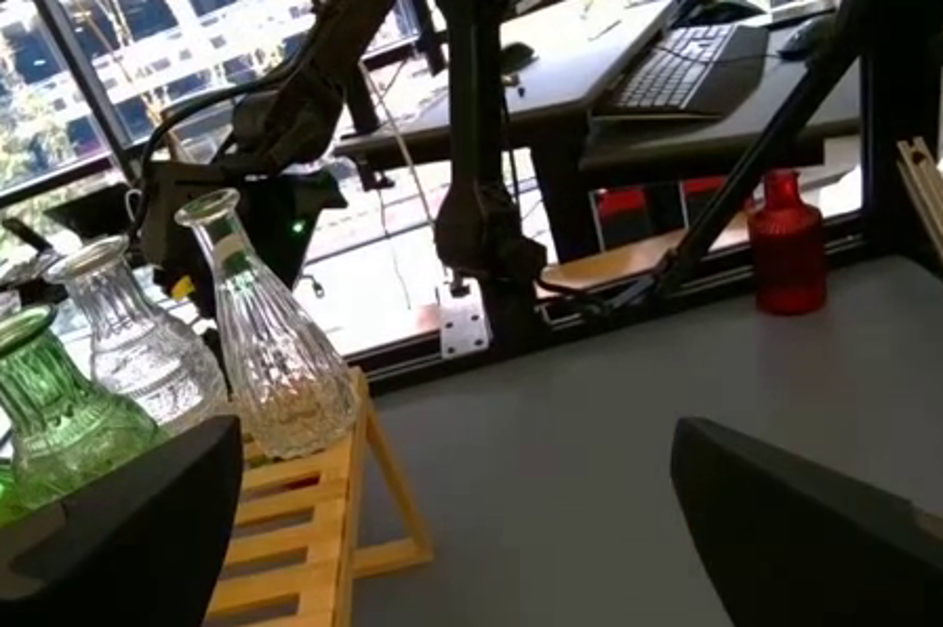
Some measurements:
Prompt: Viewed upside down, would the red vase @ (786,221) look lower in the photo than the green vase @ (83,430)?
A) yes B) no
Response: A)

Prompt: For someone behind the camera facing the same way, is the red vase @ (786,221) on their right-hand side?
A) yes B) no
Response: A)

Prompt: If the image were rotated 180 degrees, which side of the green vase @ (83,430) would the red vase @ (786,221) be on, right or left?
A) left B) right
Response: A)

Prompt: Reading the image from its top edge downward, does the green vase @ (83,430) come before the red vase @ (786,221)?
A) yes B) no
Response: B)

